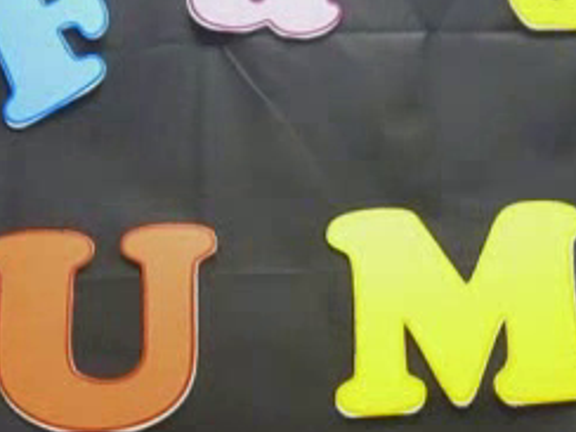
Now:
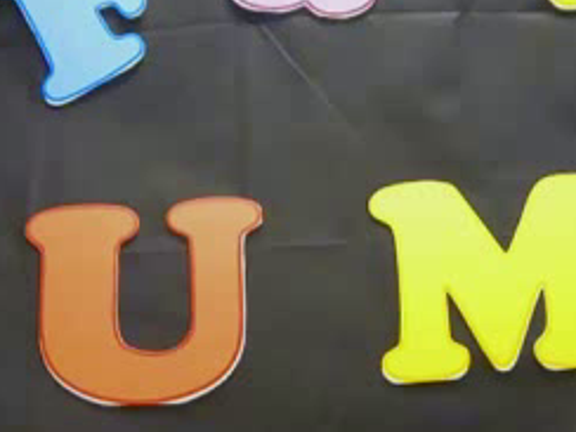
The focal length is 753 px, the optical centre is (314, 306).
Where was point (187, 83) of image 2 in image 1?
[147, 106]
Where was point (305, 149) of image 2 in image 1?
[264, 175]
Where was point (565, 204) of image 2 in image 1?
[531, 232]
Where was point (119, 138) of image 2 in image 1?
[78, 161]
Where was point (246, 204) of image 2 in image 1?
[201, 231]
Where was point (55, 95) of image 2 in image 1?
[16, 118]
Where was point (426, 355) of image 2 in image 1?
[381, 388]
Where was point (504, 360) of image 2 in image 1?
[462, 394]
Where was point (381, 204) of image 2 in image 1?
[339, 232]
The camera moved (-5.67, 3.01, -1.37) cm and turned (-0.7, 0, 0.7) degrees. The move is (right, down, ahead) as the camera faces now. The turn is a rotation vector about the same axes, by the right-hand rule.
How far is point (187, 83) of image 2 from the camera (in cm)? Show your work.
Same point in image 1: (147, 106)
Lens distortion: too large to triangulate
Depth: about 96.5 cm
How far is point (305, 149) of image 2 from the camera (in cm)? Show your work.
Same point in image 1: (264, 175)
Lens distortion: too large to triangulate
Depth: about 95.5 cm
